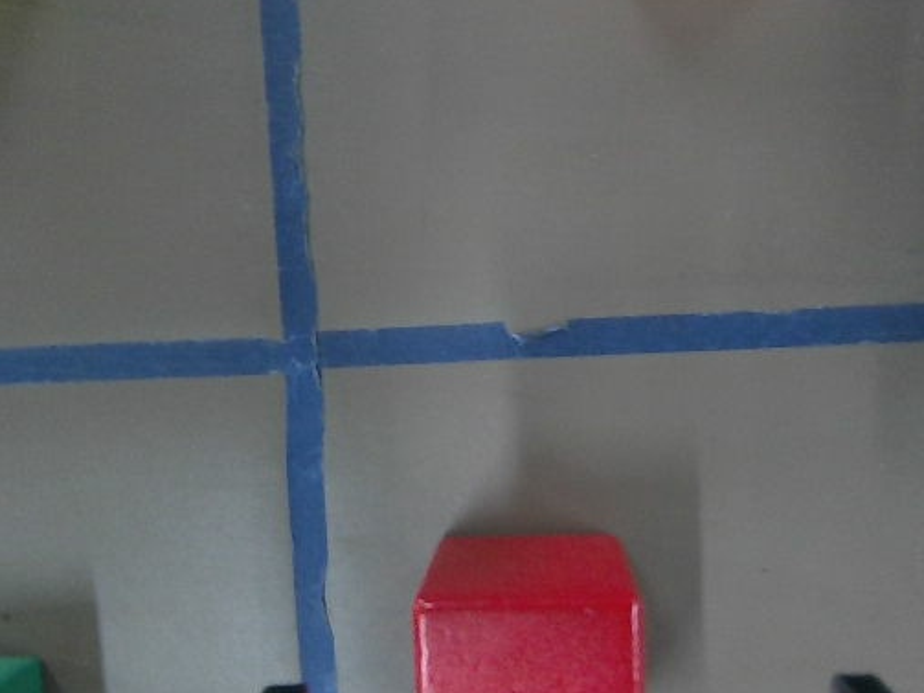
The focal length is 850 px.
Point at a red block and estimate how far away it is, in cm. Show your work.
Location: (528, 620)
Endpoints: (418, 675), (644, 671)
Apparent size = sqrt((644 - 418)^2 + (675 - 671)^2) = 226 px
Physical size: about 4.9 cm
Distance = focal length * physical size / apparent size = 850 * 4.9 / 226 = 18.4 cm
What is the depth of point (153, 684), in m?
0.238
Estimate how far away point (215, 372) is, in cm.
22.8
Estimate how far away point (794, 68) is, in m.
0.214
